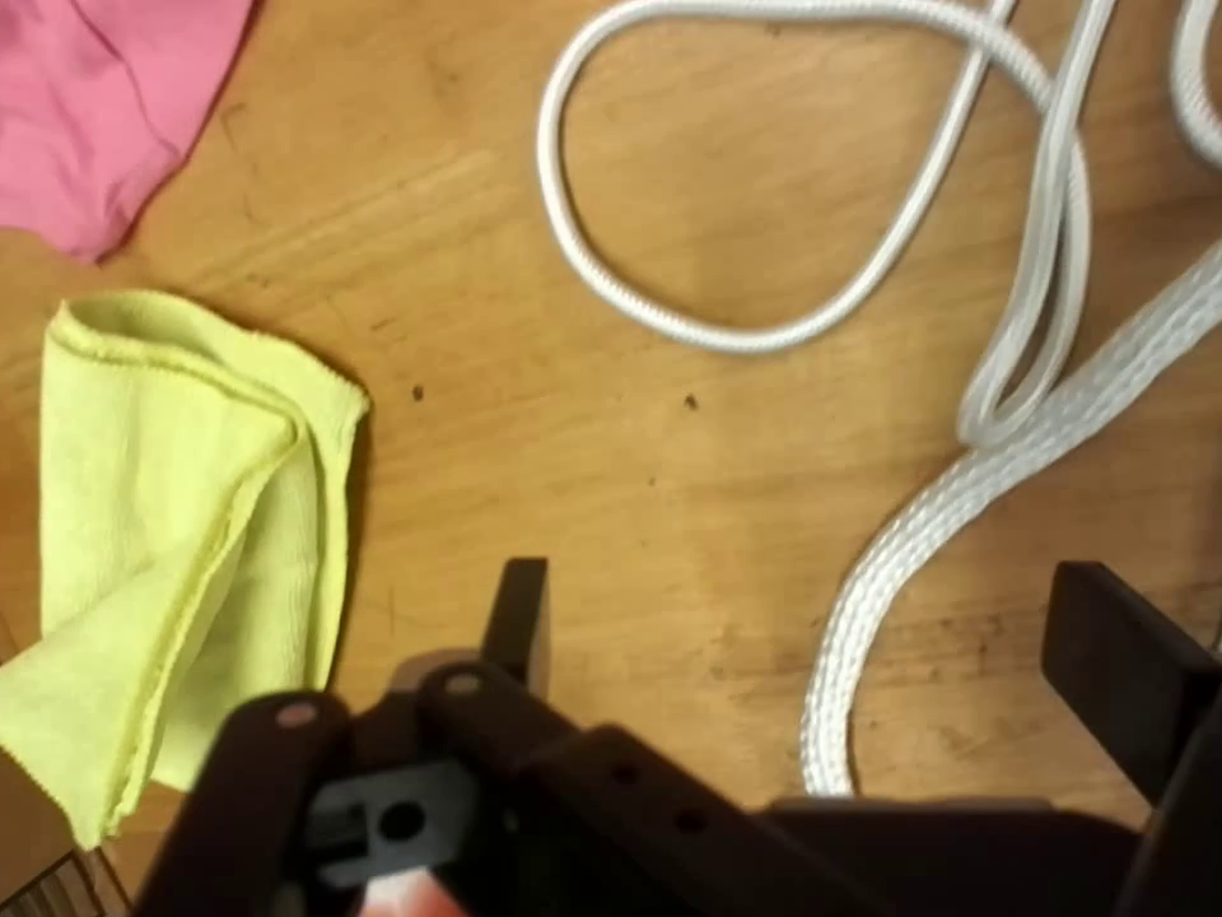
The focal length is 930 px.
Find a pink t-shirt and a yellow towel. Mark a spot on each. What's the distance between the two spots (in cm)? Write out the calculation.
Pink t-shirt: at (7, 112), depth ~ 31.1 cm
Yellow towel: at (199, 418), depth ~ 31.4 cm
Offset across the image ~ 11.9 cm
Depth offset = 31.4 - 31.1 = 0.3 cm
Straight-line distance = sqrt(offset across the image**2 + depth offset**2) = sqrt(11.9**2 + 0.3**2) = 11.9 cm
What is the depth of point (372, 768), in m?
0.108
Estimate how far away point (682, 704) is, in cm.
29.9
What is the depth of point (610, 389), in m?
0.275
